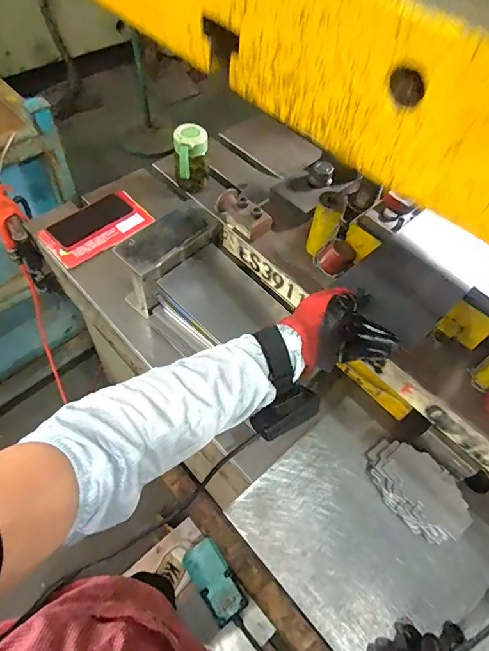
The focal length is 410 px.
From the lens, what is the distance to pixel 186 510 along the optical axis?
1274 millimetres

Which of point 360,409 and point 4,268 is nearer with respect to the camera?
point 360,409

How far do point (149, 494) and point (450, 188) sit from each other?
134.1cm

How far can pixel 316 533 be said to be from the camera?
21.66 inches

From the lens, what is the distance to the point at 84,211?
83.9 cm

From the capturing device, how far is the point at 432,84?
0.209 m

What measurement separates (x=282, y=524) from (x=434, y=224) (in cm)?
46.3

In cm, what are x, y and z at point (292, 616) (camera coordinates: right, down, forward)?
(12.9, 77.5, 110.4)

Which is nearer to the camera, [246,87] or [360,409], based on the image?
[246,87]

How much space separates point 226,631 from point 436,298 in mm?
1103

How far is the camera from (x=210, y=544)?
1.156 metres

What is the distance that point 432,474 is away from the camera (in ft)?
1.825

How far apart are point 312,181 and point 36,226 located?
1.769 feet

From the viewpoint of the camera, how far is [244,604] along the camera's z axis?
116.2 centimetres

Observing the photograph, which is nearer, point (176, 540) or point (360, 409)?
point (360, 409)

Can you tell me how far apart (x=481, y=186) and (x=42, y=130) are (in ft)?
3.474

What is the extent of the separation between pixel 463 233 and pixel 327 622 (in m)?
0.531

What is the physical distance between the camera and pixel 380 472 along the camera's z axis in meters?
0.568

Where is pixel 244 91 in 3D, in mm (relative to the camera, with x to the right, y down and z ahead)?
(0, -174, 308)

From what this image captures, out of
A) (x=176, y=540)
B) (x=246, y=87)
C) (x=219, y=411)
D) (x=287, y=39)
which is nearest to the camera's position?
(x=287, y=39)

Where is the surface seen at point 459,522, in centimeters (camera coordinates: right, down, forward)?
(27.1, 24.8, 52.1)

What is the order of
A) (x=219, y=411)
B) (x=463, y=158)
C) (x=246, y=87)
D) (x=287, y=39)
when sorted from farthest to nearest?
(x=219, y=411) → (x=246, y=87) → (x=287, y=39) → (x=463, y=158)

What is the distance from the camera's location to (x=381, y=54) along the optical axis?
0.219 meters
